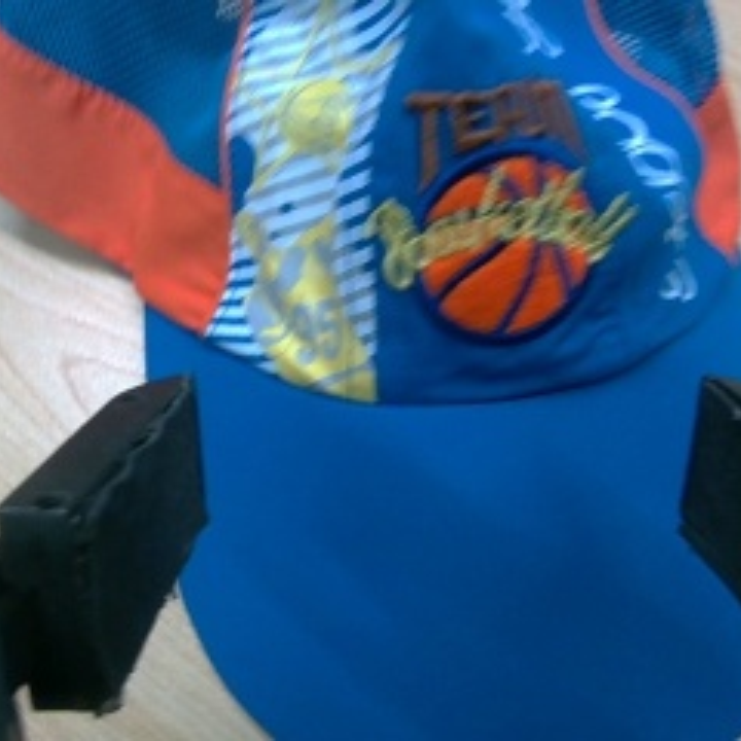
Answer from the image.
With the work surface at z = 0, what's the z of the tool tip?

5 cm.

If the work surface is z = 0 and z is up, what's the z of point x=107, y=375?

0 cm.

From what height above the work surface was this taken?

15 cm.

